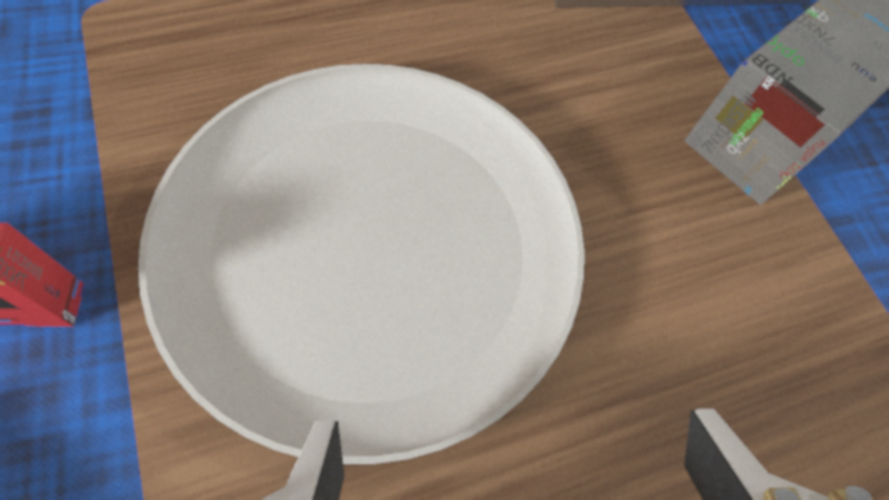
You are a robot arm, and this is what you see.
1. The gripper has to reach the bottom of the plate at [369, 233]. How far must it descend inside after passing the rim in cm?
About 1.2 centimeters
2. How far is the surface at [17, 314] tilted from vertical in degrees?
About 0°
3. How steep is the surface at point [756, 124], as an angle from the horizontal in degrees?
About 90°
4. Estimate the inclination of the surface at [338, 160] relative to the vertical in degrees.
About 90°
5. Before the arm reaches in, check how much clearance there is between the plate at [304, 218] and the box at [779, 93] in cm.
About 7.0 centimeters
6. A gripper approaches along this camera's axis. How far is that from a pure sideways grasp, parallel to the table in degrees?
About 64°
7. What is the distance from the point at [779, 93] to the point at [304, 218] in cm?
About 18.7 centimeters
